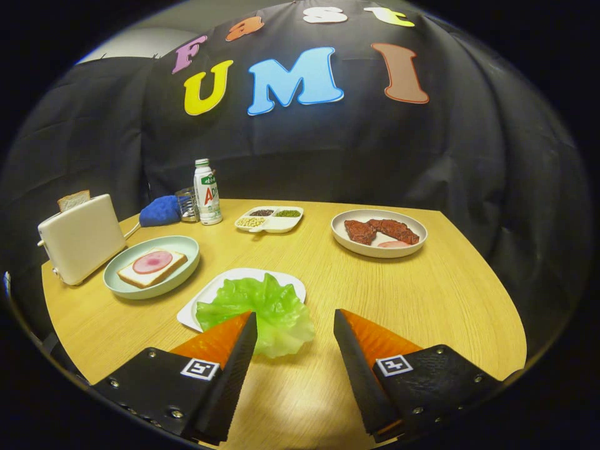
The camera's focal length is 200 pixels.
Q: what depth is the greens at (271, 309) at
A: 16.0 centimetres
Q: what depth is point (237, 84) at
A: 60.4 centimetres
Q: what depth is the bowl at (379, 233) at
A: 41.9 centimetres
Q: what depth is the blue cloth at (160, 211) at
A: 53.5 centimetres
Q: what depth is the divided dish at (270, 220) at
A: 51.3 centimetres
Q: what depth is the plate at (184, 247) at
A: 36.6 centimetres
